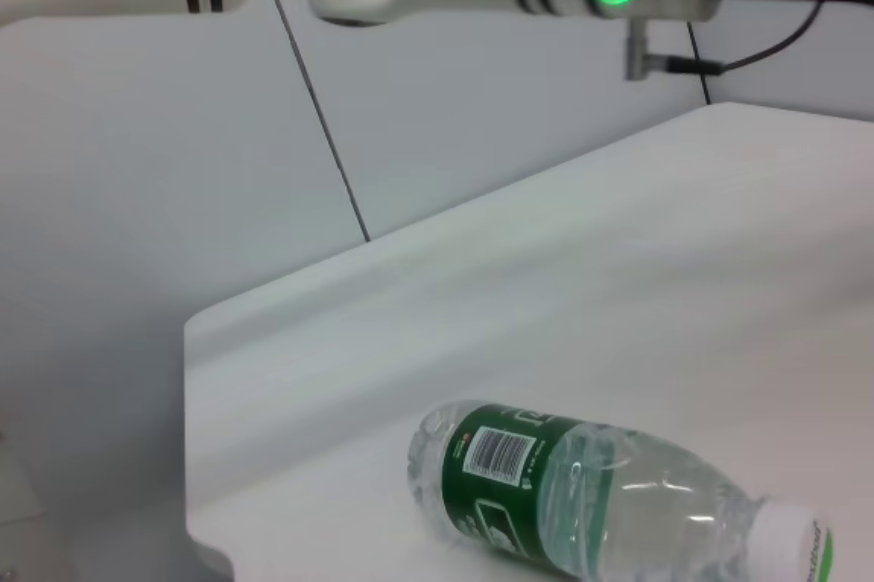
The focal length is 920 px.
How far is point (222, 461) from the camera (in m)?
0.591
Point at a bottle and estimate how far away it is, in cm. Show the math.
Pixel: (592, 511)
Edges: (407, 467), (832, 549)
Span in pixels = sqrt((832 - 407)**2 + (549 - 467)**2) = 433 px
True span ~ 17.9 cm
Depth = focal length * true span / span in pixels = 920 * 17.9 / 433 = 38.0 cm
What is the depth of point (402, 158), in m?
0.928
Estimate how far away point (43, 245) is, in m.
0.850
